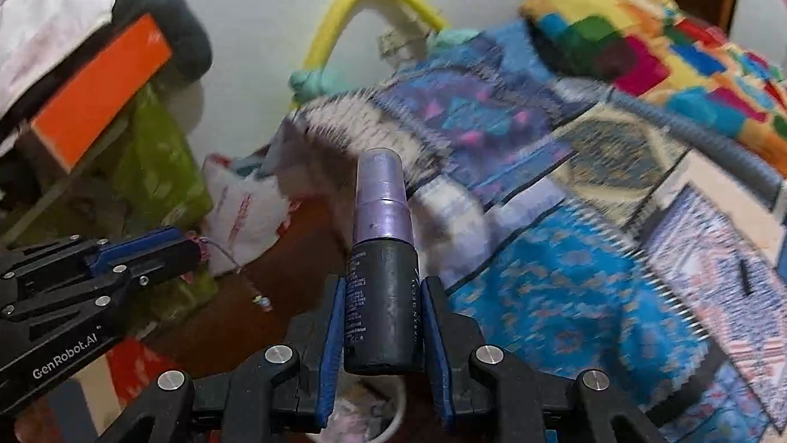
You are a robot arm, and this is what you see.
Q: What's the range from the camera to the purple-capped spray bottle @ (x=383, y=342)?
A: About 9.5 cm.
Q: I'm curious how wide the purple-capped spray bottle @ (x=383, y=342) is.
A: Probably around 2.2 cm.
